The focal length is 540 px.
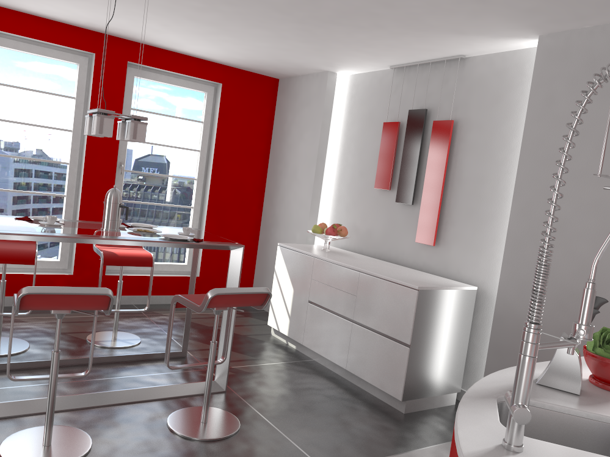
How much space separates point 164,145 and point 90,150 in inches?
30.4

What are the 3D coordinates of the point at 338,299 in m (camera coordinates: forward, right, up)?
(4.26, 0.26, -0.56)

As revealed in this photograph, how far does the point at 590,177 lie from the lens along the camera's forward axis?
3.15 m

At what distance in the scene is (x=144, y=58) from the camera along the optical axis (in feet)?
17.4

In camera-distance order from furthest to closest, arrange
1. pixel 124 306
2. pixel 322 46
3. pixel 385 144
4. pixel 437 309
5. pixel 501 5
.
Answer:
1. pixel 124 306
2. pixel 385 144
3. pixel 322 46
4. pixel 437 309
5. pixel 501 5

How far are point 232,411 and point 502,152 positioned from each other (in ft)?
8.45

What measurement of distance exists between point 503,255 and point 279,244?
6.91 ft

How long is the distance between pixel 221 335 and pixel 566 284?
2.20 metres

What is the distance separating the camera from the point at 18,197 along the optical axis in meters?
4.97

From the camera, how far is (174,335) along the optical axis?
4711 mm

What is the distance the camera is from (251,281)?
6326mm

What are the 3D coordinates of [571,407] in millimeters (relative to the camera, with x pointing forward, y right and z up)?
(1654, 815, -547)

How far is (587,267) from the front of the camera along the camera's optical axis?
3.14m

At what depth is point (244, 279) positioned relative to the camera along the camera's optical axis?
6.27 meters

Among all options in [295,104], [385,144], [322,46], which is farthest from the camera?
[295,104]

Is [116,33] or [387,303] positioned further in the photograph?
[116,33]

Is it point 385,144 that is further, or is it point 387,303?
point 385,144

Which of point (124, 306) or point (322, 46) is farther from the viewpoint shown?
point (124, 306)

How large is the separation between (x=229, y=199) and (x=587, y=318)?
508 centimetres

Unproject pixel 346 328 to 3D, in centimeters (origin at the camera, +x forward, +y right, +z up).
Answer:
(416, 32, -77)

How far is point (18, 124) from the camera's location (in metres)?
4.89

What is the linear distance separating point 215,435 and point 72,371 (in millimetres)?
1260

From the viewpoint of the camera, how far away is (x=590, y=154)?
316 centimetres
